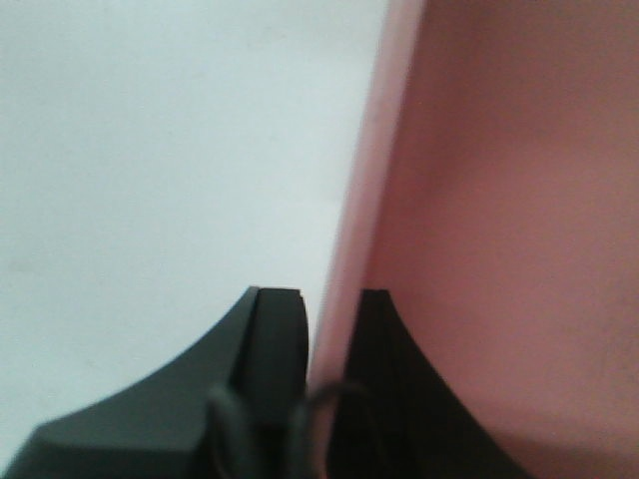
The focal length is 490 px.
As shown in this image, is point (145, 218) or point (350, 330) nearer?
point (350, 330)

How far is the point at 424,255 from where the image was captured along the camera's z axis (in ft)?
0.575

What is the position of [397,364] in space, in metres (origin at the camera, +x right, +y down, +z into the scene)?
(0.016, 0.026, 0.088)

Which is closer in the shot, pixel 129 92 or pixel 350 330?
pixel 350 330

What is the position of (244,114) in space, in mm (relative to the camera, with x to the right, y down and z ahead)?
(-26, -43, 204)

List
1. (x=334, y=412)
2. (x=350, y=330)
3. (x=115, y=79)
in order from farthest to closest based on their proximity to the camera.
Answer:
(x=115, y=79), (x=350, y=330), (x=334, y=412)

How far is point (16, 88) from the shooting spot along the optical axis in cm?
21.0

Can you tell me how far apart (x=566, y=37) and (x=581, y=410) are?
0.125 meters

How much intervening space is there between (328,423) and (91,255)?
168 mm

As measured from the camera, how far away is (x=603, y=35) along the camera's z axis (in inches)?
6.27

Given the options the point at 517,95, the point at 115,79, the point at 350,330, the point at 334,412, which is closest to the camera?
the point at 334,412

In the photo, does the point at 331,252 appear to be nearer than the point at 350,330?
No

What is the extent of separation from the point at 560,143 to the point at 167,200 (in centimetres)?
15.1

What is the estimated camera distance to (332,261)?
20.5cm

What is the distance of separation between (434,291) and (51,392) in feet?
0.582

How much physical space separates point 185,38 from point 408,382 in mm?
169

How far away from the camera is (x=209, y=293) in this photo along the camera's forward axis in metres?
0.213

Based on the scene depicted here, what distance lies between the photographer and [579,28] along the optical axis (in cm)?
16.1

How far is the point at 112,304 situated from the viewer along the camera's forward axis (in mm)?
218

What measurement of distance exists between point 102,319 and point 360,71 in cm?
15.4

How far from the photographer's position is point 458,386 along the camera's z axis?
0.576 feet

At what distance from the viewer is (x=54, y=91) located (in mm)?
207

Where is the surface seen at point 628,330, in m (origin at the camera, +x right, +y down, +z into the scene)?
(0.106, 0.038, 0.165)
